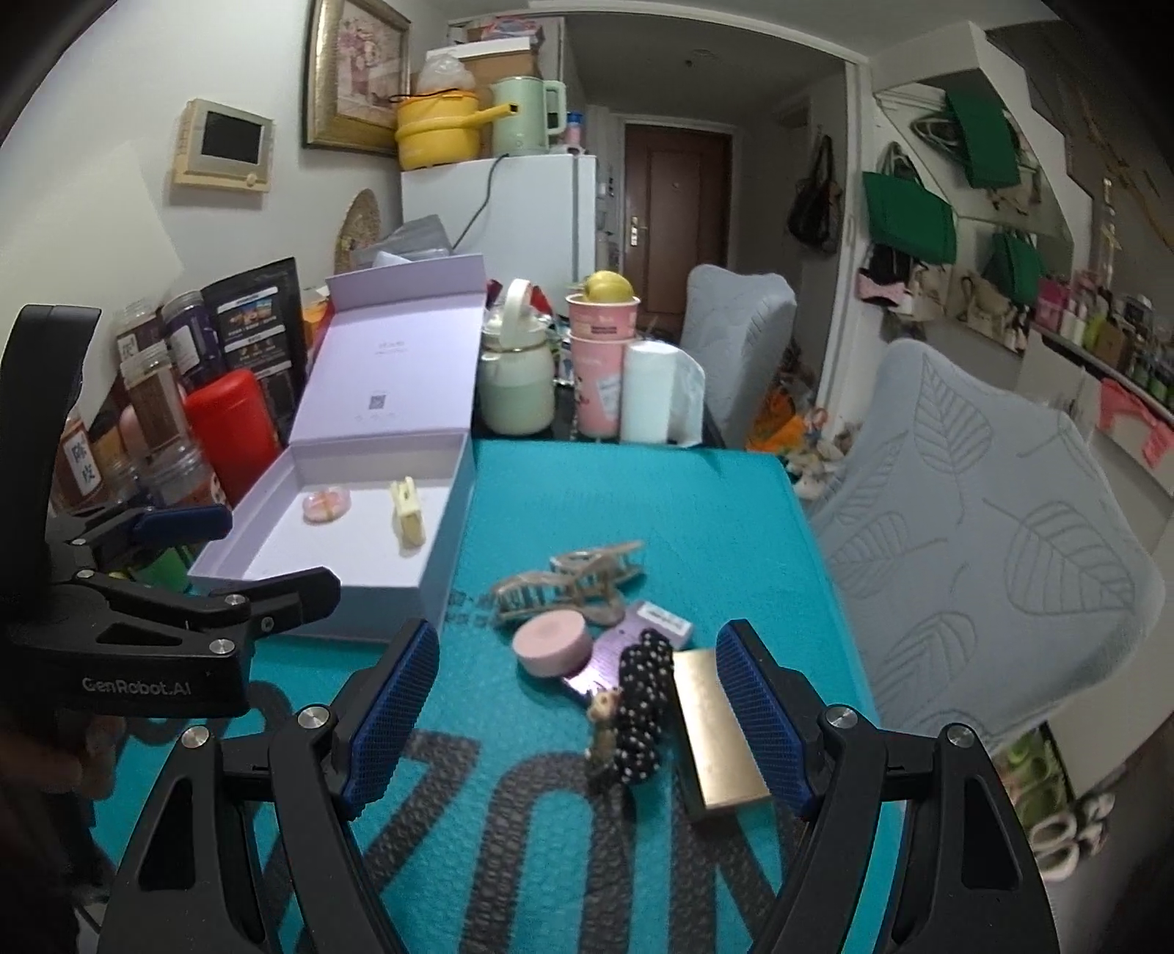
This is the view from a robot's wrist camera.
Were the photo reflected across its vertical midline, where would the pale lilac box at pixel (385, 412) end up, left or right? Right
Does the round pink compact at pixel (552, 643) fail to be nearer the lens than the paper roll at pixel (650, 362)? No
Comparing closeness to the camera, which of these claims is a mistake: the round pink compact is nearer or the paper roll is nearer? The paper roll is nearer
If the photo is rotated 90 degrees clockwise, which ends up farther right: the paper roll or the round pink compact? The paper roll
